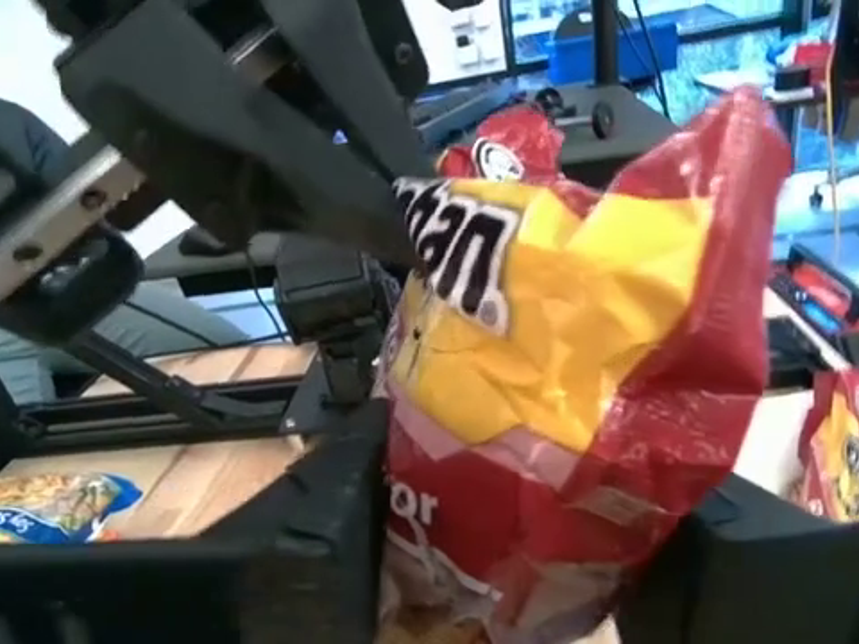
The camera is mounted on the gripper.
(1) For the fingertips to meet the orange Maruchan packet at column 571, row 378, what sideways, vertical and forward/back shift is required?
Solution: 0.5 cm to the right / 2.7 cm up / 3.8 cm back.
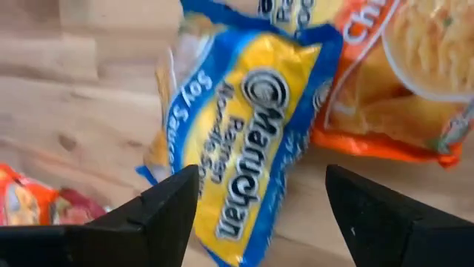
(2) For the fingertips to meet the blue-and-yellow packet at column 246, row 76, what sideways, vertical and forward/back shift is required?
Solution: 0.9 cm to the left / 4.1 cm up / 2.2 cm forward.
